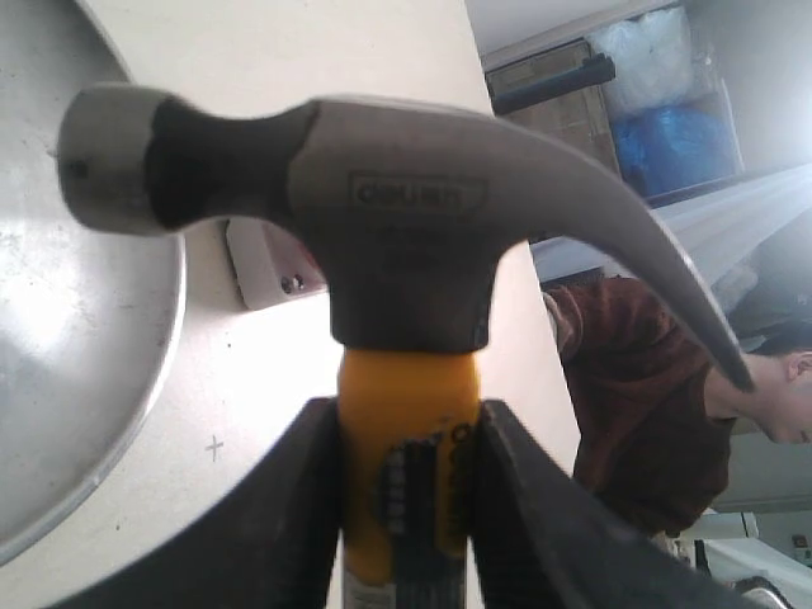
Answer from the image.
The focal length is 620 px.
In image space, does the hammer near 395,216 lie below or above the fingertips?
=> In the image, the hammer near 395,216 is above the fingertips.
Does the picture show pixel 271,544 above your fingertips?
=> No.
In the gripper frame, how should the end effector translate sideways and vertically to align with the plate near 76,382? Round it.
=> You'd move 10 cm to the left and 3 cm down.
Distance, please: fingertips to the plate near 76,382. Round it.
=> Something like 13 cm.
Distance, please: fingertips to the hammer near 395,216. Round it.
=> Something like 5 cm.
